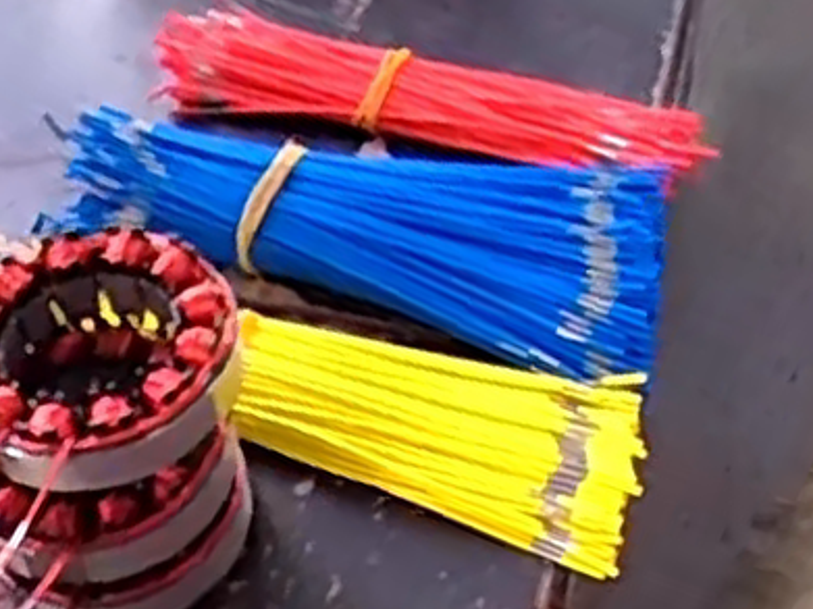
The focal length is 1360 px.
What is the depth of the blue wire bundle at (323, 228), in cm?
54.9
